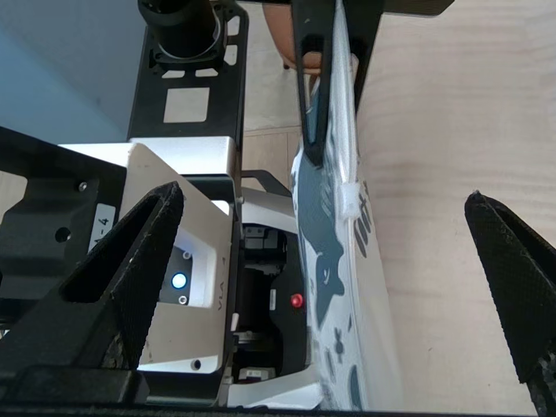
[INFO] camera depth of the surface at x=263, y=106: 54.7 in.
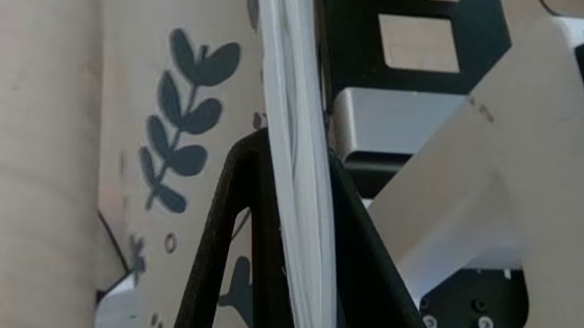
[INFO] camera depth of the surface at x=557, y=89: 9.2 in.
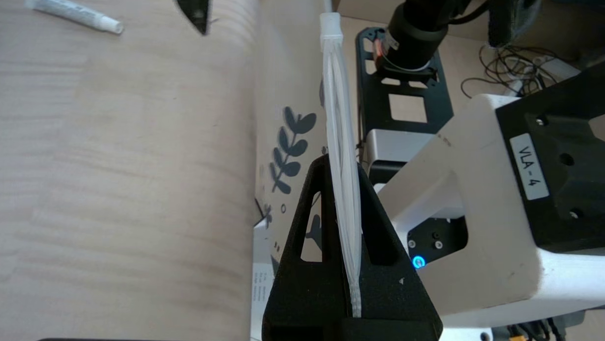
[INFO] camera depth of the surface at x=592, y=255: 6.5 in.
